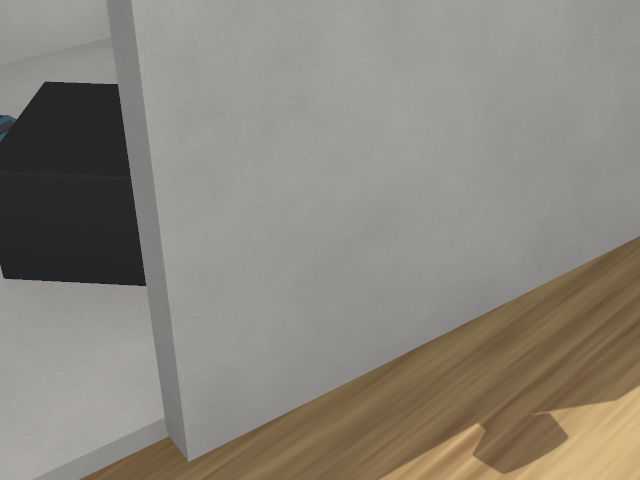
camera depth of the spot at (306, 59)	0.23 metres.
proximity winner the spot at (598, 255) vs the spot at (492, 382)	The spot at (492, 382).
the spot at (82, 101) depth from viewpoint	0.35 metres.
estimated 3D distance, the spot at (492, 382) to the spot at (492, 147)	0.08 metres.
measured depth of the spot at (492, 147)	0.28 metres.
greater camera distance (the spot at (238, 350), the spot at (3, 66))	The spot at (3, 66).
